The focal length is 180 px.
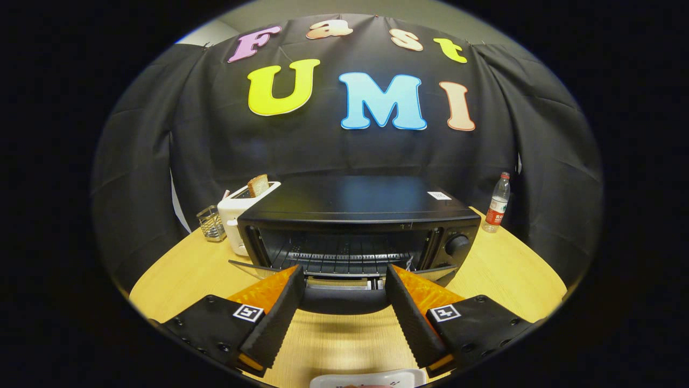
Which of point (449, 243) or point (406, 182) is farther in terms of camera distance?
point (406, 182)

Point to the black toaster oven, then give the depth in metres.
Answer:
(358, 226), 0.190 metres

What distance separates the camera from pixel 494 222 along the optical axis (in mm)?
408

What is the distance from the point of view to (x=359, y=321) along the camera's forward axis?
0.213 meters

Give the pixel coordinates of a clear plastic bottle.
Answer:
(498, 203)

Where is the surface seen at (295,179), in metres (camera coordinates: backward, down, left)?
(-0.372, -0.053, 0.117)

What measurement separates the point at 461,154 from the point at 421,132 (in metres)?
0.226

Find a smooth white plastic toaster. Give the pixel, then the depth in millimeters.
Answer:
[237, 210], 306 millimeters

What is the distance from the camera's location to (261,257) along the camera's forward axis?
226 millimetres

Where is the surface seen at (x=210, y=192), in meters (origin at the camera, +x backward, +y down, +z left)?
(-0.622, -0.044, 0.628)

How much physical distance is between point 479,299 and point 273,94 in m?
0.816

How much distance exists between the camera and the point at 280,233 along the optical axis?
29.8 cm

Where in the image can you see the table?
[500, 269]

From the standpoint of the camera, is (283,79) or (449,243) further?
(283,79)

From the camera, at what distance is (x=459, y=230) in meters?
0.196

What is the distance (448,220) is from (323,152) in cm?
53.2

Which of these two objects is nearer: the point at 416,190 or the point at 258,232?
the point at 258,232

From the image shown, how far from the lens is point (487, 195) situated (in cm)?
71.3

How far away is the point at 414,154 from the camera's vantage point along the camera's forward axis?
641 mm

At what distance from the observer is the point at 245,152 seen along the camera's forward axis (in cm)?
59.1

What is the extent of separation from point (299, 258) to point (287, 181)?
7.14 inches
